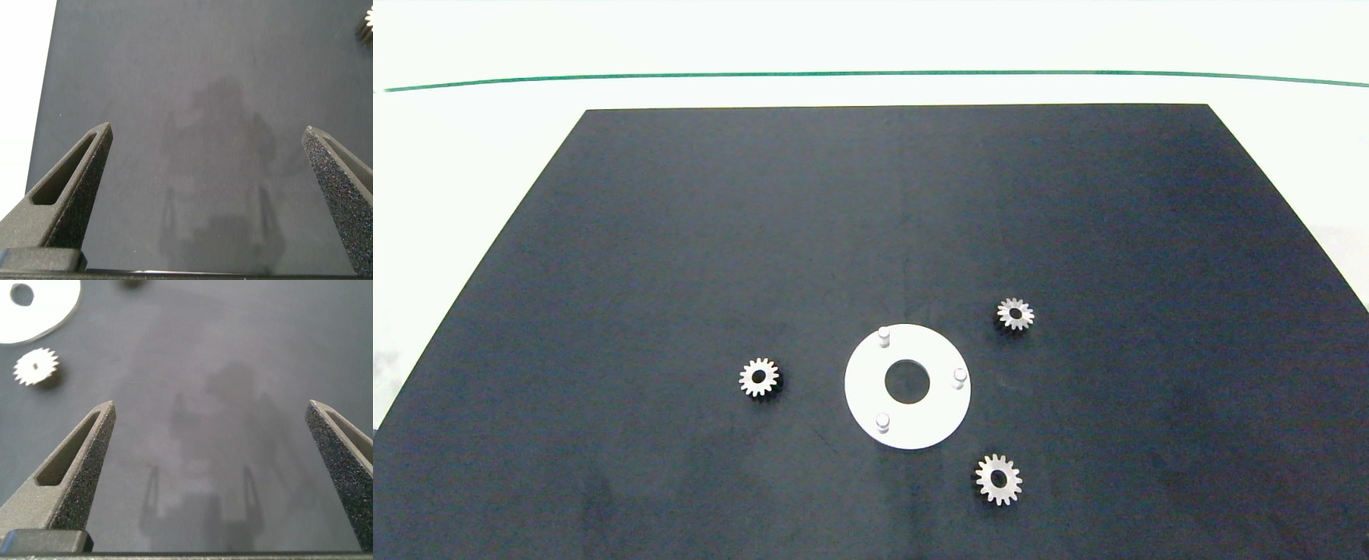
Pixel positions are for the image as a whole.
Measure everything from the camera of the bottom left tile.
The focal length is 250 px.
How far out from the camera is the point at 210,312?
32.8cm

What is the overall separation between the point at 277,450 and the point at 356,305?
8.71 inches

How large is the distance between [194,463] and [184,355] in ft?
0.441

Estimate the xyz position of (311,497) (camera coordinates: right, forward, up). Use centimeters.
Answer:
(13.5, 26.8, -8.3)

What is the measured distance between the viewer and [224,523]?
0.264 metres

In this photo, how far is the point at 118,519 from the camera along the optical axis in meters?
0.267

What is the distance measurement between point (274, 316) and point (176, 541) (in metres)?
0.295

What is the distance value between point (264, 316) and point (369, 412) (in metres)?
0.172

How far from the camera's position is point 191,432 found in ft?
0.951

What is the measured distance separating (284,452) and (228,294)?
21.7 cm

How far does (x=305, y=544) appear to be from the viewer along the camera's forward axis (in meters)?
0.257

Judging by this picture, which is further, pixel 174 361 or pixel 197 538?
pixel 174 361

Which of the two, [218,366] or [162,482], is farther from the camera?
[218,366]

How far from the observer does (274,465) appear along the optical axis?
27.8cm

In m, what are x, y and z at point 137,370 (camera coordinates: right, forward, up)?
(-0.061, 0.311, 0.061)

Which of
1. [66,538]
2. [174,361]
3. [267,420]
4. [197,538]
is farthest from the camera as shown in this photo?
[174,361]

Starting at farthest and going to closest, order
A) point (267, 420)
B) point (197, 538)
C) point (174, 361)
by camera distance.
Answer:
point (174, 361)
point (267, 420)
point (197, 538)

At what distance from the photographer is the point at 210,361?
12.25 inches

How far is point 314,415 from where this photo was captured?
0.386 ft

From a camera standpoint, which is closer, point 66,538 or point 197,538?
point 66,538

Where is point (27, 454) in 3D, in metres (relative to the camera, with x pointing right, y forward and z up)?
(-0.182, 0.287, -0.040)

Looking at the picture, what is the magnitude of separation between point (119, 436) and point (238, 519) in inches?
6.27

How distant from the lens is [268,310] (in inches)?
12.85
